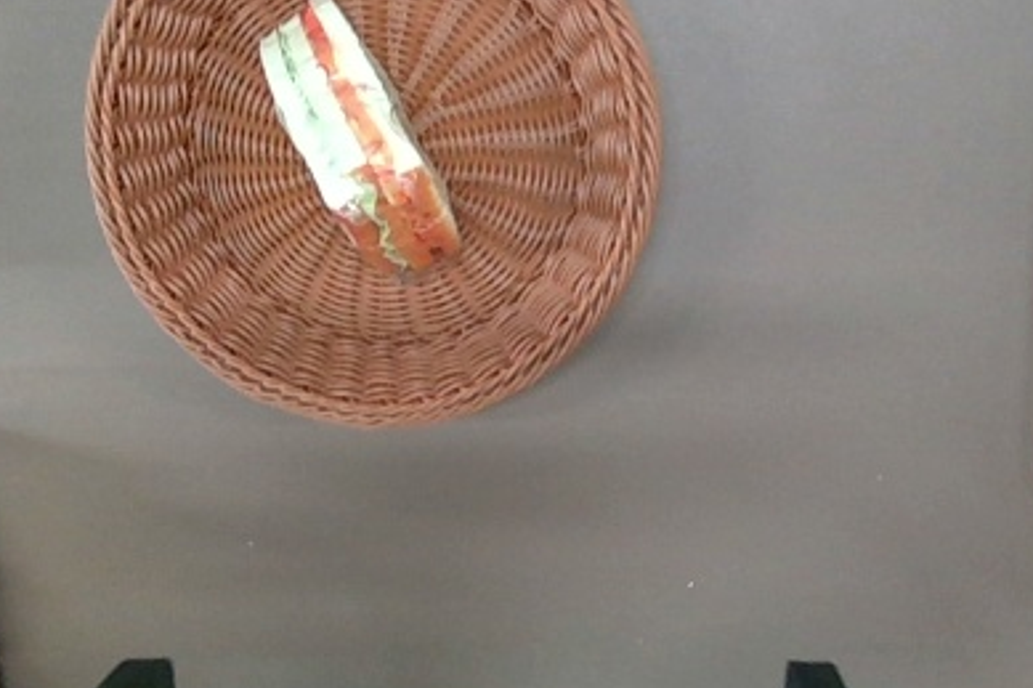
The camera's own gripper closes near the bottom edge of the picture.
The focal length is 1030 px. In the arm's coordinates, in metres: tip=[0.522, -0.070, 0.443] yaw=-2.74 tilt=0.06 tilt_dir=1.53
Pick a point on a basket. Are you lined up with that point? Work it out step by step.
Basket: at (572, 227)
Going straight down, the gripper lands at: (556, 280)
Gap right in the picture ≈ 0.008 m
Gap up in the picture ≈ 0.028 m
Picture right, in the arm's axes = (cos(yaw), sin(yaw)) = (cos(-2.74), sin(-2.74)) = (-0.920, -0.391)
Picture up, in the arm's axes = (-sin(yaw), cos(yaw)) = (0.391, -0.920)
Move = gap right · picture right + gap up · picture up = 0.008 · (-0.920, -0.391) + 0.028 · (0.391, -0.920) = (0.004, -0.029) m
New position = tip + move = (0.522, -0.070) + (0.004, -0.029) = (0.526, -0.099) m
Length of the move = √(0.004² + (-0.029)²) = 0.029 m
Lined up (within 0.02 m)? 0.029 ≥ 0.02, so no
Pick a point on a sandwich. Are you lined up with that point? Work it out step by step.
Sandwich: at (359, 136)
Going straight down, the gripper lands at: (556, 280)
Gap right in the picture ≈ -0.088 m
Gap up in the picture ≈ 0.080 m
Picture right, in the arm's axes = (cos(yaw), sin(yaw)) = (cos(-2.74), sin(-2.74)) = (-0.920, -0.391)
Picture up, in the arm's axes = (-sin(yaw), cos(yaw)) = (0.391, -0.920)
Move = gap right · picture right + gap up · picture up = -0.088 · (-0.920, -0.391) + 0.080 · (0.391, -0.920) = (0.112, -0.039) m
New position = tip + move = (0.522, -0.070) + (0.112, -0.039) = (0.634, -0.109) m
Length of the move = √(0.112² + (-0.039)²) = 0.119 m
Lined up (within 0.02 m)? 0.119 ≥ 0.02, so no
